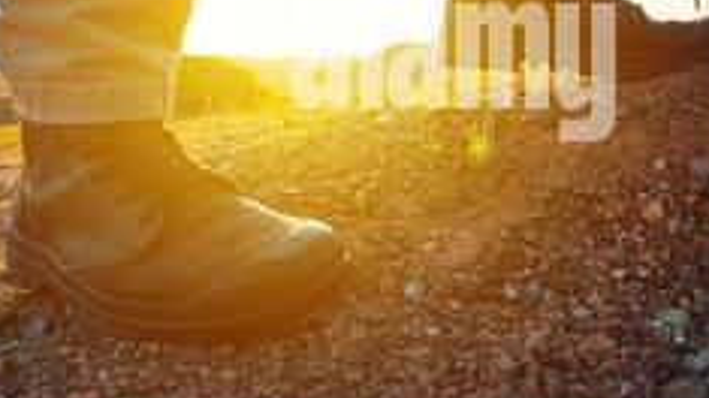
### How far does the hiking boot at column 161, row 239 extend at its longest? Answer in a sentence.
From one end to the other, the hiking boot at column 161, row 239 is roughly 27.9 centimetres.

